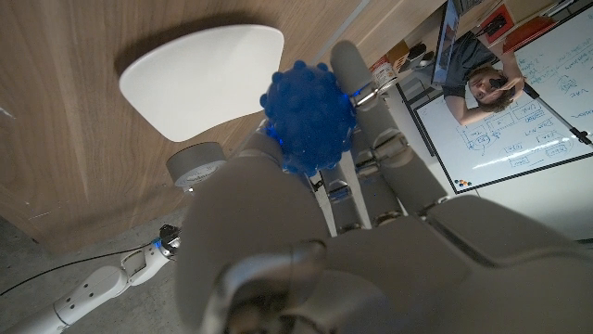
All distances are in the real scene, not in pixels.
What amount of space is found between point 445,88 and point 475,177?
756mm

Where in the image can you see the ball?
(309, 117)

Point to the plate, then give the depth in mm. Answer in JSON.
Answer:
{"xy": [200, 79], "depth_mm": 280}

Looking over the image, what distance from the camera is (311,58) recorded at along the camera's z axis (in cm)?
39.8

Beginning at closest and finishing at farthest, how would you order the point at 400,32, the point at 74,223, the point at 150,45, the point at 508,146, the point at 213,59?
the point at 150,45, the point at 213,59, the point at 400,32, the point at 74,223, the point at 508,146

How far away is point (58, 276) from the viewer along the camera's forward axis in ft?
2.52

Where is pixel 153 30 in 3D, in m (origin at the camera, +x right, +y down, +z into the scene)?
(-0.144, -0.135, 0.206)

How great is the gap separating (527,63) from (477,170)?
72.8cm

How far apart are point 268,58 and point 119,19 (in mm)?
169

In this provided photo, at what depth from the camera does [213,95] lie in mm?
323

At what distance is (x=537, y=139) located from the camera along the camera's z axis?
4.744 ft

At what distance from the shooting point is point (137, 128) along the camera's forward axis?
329 mm

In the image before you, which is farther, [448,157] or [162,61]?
[448,157]

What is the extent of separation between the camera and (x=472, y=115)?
143.1cm

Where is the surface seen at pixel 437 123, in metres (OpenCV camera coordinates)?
(1.214, -0.424, 1.778)

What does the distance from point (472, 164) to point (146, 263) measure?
221.4 cm

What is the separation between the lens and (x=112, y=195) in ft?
1.67

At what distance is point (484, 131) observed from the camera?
1.61m

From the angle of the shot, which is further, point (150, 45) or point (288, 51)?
point (288, 51)
